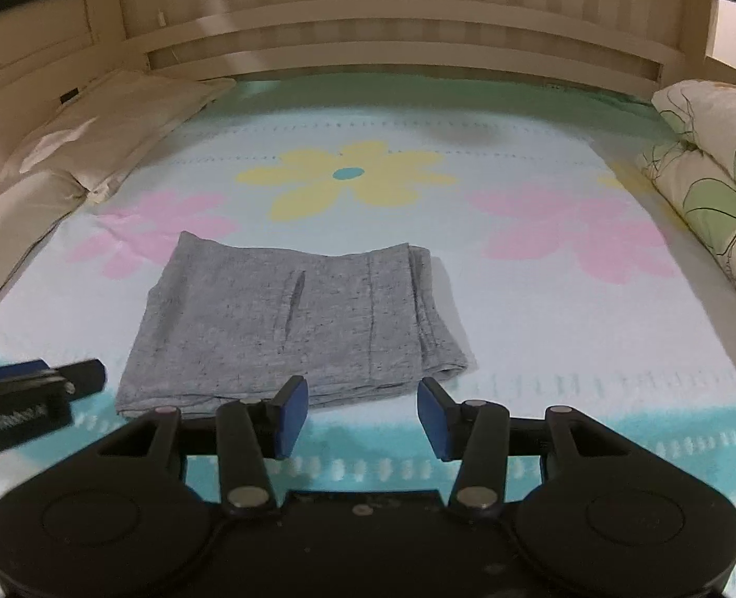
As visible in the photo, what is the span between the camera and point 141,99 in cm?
83.0

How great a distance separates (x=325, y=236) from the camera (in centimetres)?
49.2

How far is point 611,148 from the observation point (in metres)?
0.694

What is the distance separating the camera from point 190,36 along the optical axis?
0.903 meters

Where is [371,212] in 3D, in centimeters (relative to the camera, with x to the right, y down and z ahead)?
(0.5, -11.9, 52.6)

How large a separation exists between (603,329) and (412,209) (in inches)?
11.77

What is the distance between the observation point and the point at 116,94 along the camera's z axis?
82.0cm

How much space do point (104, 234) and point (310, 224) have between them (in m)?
0.355

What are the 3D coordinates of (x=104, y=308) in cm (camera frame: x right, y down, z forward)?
(-33.5, 1.4, 41.1)

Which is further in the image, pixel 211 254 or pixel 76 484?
pixel 211 254

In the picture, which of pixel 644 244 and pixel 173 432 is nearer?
pixel 173 432

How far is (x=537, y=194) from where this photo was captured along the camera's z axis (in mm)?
554

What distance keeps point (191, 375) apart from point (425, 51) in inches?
41.31

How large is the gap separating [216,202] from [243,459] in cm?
57.1

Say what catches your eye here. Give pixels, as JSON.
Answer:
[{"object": "leaf-printed bolster", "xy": [721, 193]}]

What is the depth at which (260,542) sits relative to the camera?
0.046m

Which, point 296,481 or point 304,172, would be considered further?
point 304,172

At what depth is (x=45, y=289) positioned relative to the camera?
1.436 ft
